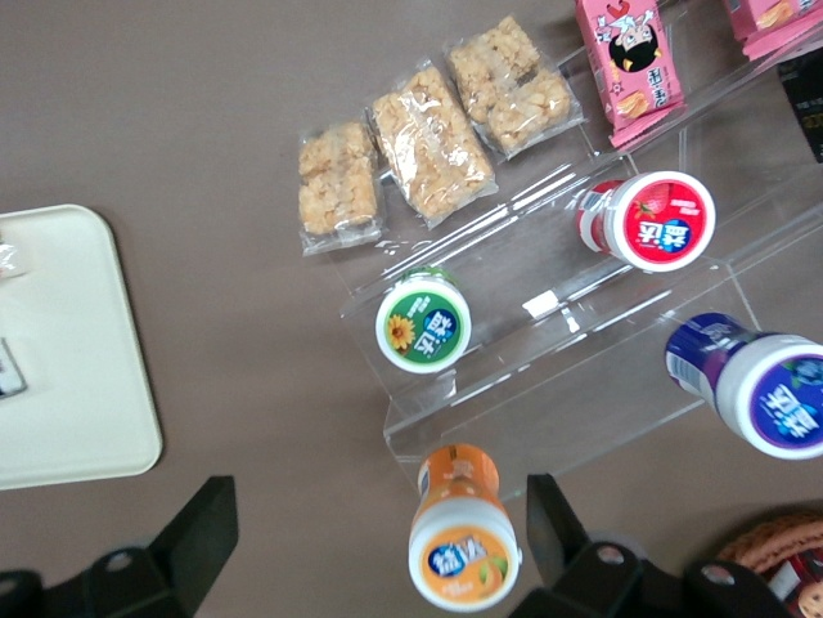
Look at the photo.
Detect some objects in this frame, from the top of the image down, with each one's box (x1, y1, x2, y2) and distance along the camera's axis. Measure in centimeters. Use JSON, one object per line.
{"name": "pink snack package", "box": [576, 0, 684, 147], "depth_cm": 34.9}
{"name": "clear acrylic display stand", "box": [330, 0, 823, 498], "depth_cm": 41.1}
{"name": "white tray", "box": [0, 205, 162, 489], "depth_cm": 49.1}
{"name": "orange gum bottle", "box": [409, 444, 521, 613], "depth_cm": 23.9}
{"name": "brown woven basket", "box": [718, 511, 823, 574], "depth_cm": 42.4}

